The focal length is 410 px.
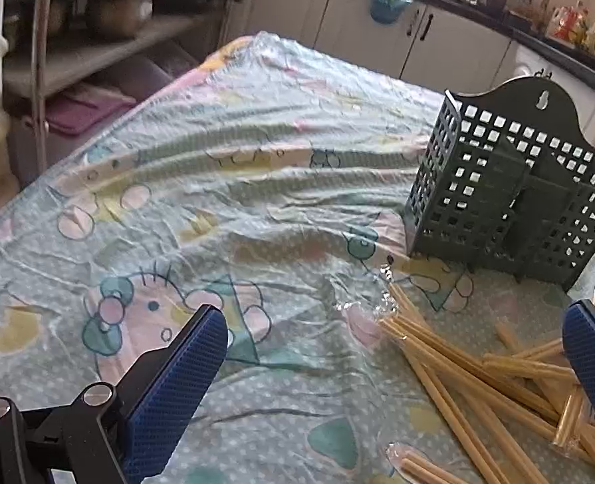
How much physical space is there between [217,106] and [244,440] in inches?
14.80

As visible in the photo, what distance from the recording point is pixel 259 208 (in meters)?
0.334

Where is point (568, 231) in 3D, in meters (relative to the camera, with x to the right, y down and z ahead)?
(0.224, -0.005, 0.289)

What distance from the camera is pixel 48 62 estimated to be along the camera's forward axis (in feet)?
2.540

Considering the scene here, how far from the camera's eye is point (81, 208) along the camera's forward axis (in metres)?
0.279

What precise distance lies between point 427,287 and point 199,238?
6.70 inches

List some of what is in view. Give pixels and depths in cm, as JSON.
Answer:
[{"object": "light blue cartoon-print cloth", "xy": [203, 202], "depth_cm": 31.8}]

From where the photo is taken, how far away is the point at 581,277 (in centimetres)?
34.7

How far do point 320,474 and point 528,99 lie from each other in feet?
1.056

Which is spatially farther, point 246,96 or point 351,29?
point 351,29

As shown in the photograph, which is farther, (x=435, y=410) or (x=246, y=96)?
(x=246, y=96)

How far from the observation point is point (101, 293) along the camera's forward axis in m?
0.227

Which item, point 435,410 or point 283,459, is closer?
point 283,459

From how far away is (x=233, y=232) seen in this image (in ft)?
0.962

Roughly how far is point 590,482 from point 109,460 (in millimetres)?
262

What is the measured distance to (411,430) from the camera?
7.97 inches

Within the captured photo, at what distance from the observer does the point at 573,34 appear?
1461mm

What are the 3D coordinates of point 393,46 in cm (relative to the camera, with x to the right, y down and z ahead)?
(39.0, -83.9, 158.4)
